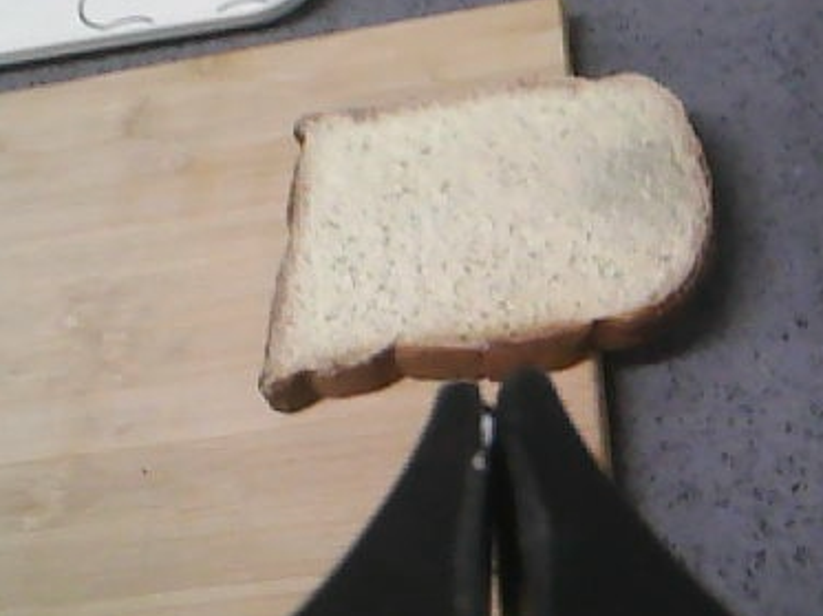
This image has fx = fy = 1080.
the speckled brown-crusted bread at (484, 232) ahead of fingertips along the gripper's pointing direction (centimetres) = 21.4
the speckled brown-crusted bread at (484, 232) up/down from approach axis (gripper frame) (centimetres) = down by 7.0
